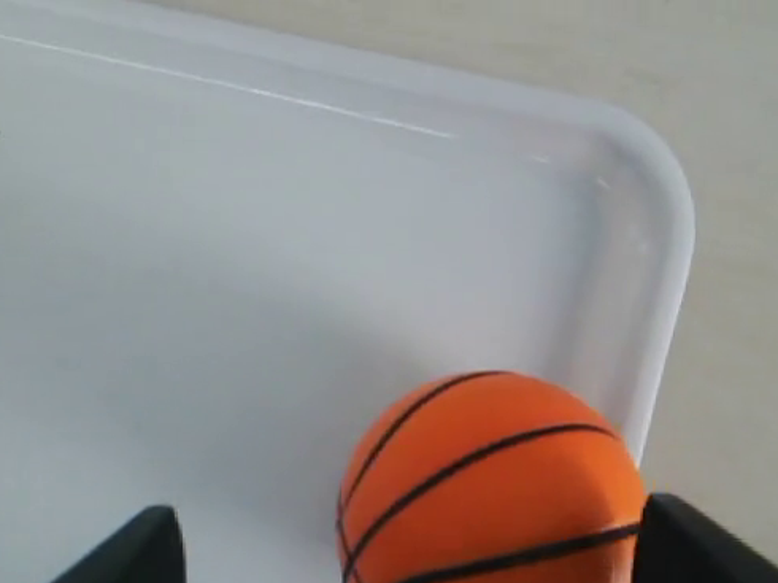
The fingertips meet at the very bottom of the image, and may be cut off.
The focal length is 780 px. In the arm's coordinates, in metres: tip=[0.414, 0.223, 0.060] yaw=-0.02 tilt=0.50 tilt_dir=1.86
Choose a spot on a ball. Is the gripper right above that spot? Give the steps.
Ball: pixel (492, 532)
Where the gripper would land: (410, 553)
Offset right in the picture ≈ 0.013 m
Offset up in the picture ≈ 0.003 m
Picture right, in the arm's axes = (cos(yaw), sin(yaw)) = (cos(-0.02), sin(-0.02)) = (1.000, -0.020)
Picture up, in the arm's axes = (-sin(yaw), cos(yaw)) = (0.020, 1.000)
Move = offset right × picture right + offset up × picture up = 0.013 × (1.000, -0.020) + 0.003 × (0.020, 1.000) = (0.013, 0.003) m
Goal = tip + move = (0.414, 0.223) + (0.013, 0.003) = (0.427, 0.226) m
Distance to move = √(0.013² + 0.003²) = 0.013 m
Lined up (within 0.02 m)? 0.013 < 0.02, so yes
